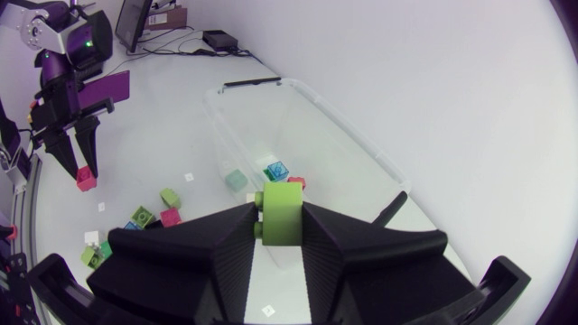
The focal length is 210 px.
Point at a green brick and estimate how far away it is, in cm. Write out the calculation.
Pixel: (281, 215)
Edge pixels: (278, 181), (278, 246)
Size in pixels = 246 − 181 = 65 px
Real size ≈ 3.1 cm
Depth = focal length × real size ÷ size in pixels = 210 × 3.1 ÷ 65 = 10.0 cm
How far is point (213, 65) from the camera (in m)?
0.75
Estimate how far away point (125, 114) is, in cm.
44.9
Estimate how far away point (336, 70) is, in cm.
59.0
